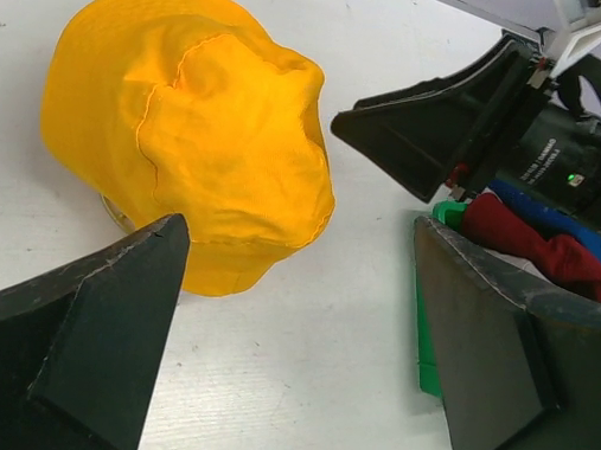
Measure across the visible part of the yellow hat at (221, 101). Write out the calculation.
Physical span ≈ 15.1 cm
Edge pixels: (116, 204), (278, 46)
Apparent span = √((278 − 116)² + (204 − 46)²) = 226 px
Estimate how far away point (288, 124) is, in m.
0.262
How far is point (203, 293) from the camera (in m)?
0.380
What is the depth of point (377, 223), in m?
0.595
